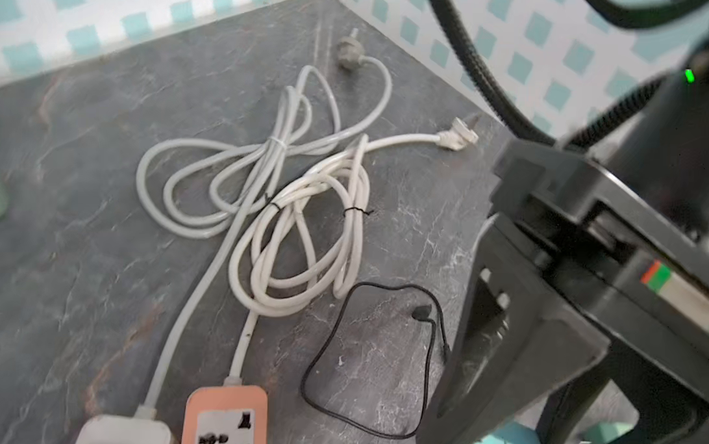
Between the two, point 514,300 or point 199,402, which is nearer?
point 514,300

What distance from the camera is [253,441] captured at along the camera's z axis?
0.262 meters

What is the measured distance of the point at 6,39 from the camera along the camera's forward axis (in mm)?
478

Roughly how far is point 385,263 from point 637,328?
0.305 metres

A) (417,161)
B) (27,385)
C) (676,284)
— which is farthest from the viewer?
(417,161)

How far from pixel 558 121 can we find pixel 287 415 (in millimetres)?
492

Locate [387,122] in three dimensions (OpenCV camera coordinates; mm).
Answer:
(43, -108, 534)

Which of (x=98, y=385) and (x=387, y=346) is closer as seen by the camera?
(x=98, y=385)

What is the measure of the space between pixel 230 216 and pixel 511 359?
319mm

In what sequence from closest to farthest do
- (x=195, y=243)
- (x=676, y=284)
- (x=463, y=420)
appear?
(x=676, y=284), (x=463, y=420), (x=195, y=243)

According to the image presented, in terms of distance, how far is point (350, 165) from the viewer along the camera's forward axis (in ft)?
1.389

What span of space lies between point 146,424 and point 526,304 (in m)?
0.242

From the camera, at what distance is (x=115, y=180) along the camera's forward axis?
40.8 centimetres

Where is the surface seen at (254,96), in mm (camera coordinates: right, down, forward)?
(-107, -127, 514)

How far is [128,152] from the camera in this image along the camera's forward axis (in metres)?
0.430

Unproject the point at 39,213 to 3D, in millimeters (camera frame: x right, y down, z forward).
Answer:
(-247, -3, 373)

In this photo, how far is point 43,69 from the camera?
1.698 feet

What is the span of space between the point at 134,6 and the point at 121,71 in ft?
0.347

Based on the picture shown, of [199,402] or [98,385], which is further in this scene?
[98,385]

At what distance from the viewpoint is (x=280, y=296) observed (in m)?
0.361

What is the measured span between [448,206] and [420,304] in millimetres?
125

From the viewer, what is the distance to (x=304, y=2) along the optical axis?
2.174 feet

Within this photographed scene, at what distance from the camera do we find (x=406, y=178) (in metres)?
0.479
